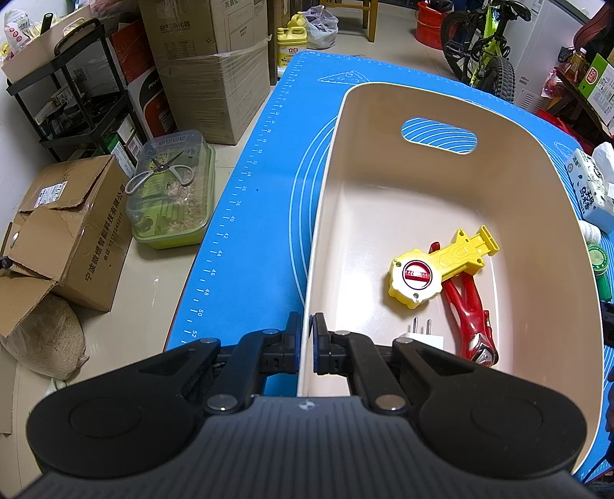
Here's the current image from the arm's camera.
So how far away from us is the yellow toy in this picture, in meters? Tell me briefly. Close to 0.223 meters.
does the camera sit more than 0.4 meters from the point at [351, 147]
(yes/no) no
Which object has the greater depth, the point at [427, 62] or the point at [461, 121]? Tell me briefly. I'd go with the point at [427, 62].
